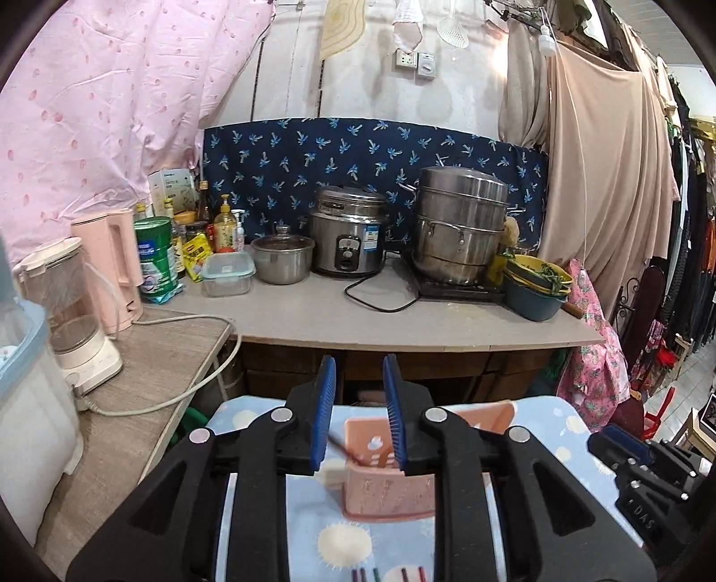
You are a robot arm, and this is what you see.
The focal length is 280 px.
**Question:** Distance of the surface at column 335, row 454 from the lens, in cm? A rough figure will do. Number only.
**Answer:** 34

**Question:** Estimate depth: the surface at column 329, row 170. (Unit: cm) A rough figure will do. Number only.
**Answer:** 95

**Question:** Compute the norm of the vector from the surface at column 375, row 168 to the surface at column 371, row 361. (Unit: cm) A rough figure will do. Number only.
**Answer:** 69

**Question:** depth from camera for the surface at column 399, row 67
(Unit: cm) A rough figure will do. Number only.
**Answer:** 87

**Question:** When you look at this photo, can you tell me which of the two, the surface at column 371, row 361 or the surface at column 375, row 168, is positioned farther away from the camera that took it?
**Answer:** surface at column 375, row 168

**Question:** How much distance separates the camera from the surface at column 298, row 453, in cm? A rough figure will do. Number only.
**Answer:** 7

**Question:** The surface at column 512, row 357 — depth, in cm? A rough figure will do. Number only.
**Answer:** 74

**Question:** Quick check: how far is the surface at column 512, row 357 from the surface at column 399, row 67, in cm? A rough figure will do. Number only.
**Answer:** 119

